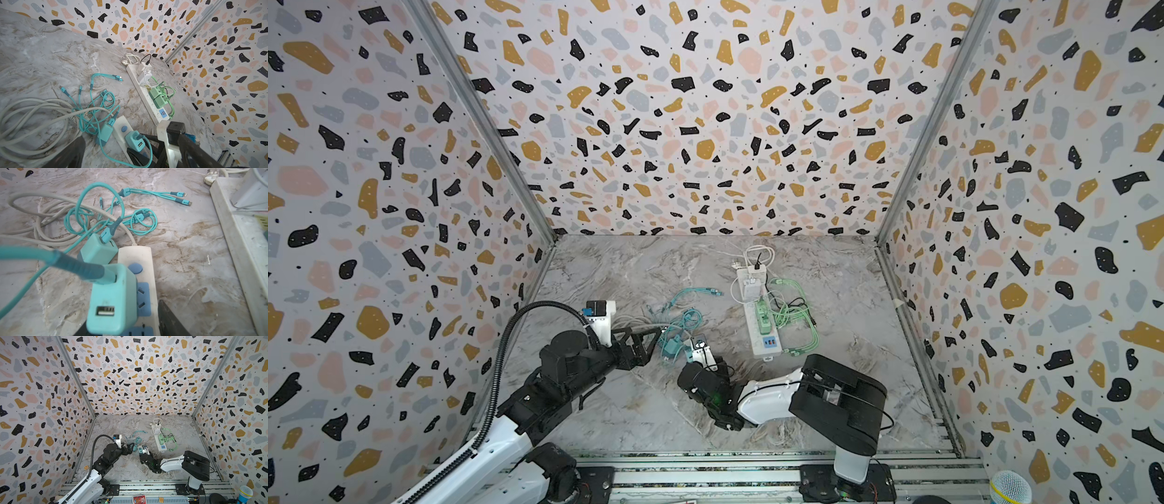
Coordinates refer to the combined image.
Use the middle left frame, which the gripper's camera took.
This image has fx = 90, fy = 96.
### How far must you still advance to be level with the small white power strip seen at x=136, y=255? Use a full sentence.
The fingertips would draw even with the small white power strip seen at x=136, y=255 after a forward move of 5.7 cm.

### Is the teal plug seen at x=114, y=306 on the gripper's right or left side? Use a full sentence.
The side of the gripper that the teal plug seen at x=114, y=306 is on is the left.

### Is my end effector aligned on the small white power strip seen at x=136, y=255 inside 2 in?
Yep

